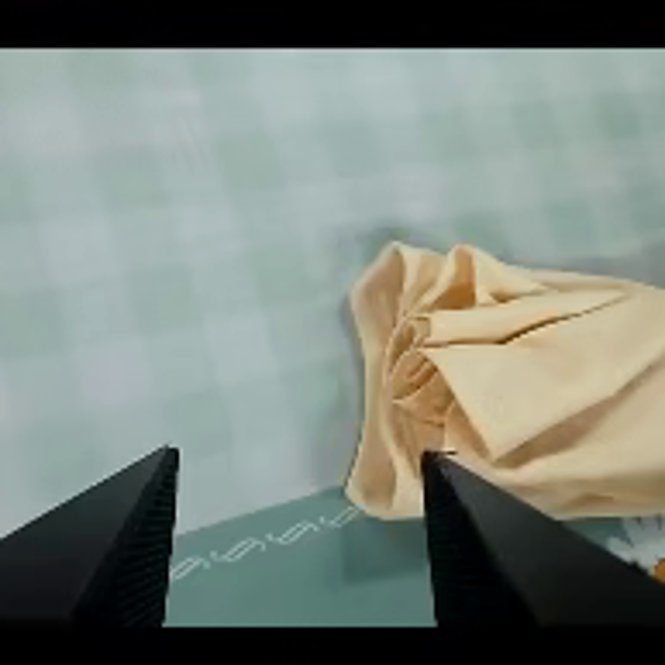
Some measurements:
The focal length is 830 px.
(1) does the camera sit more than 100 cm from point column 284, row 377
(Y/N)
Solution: N.
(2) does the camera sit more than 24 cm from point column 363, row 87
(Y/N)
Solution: Y.
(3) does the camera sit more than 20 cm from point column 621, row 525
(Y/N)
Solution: Y.
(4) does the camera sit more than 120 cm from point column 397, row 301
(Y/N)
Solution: N.
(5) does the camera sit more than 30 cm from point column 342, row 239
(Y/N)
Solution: Y.
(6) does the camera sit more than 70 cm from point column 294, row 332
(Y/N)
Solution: N.
